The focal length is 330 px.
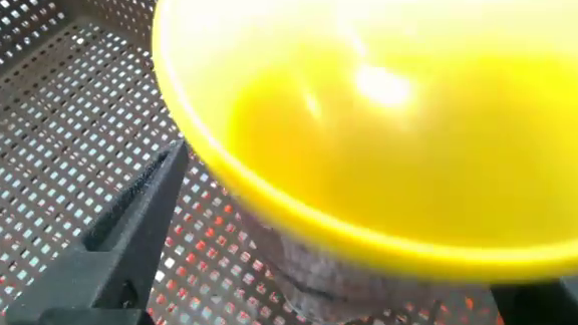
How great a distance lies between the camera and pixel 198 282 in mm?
234

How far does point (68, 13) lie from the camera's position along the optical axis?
37.2 centimetres

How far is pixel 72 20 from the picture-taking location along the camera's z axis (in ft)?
1.235

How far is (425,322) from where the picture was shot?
21.4 cm

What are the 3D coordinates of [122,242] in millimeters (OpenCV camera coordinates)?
(-41, 20, 80)

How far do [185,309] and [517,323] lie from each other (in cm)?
20.5

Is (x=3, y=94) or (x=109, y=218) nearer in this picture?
(x=109, y=218)

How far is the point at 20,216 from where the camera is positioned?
27.0 cm

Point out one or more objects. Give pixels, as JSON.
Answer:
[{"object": "yellow lid", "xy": [389, 137]}, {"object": "basket mesh", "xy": [37, 127]}]

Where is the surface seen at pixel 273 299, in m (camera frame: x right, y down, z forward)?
(-0.011, 0.096, 0.226)

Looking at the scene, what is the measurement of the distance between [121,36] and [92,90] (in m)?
0.076

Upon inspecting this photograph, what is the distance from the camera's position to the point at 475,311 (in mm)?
213

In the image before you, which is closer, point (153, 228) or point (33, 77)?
point (153, 228)

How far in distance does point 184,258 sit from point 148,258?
16.2 cm

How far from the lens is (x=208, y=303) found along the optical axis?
0.746ft

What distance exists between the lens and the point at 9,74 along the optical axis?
1.118 ft

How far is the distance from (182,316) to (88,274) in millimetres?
176

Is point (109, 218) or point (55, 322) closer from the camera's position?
point (55, 322)
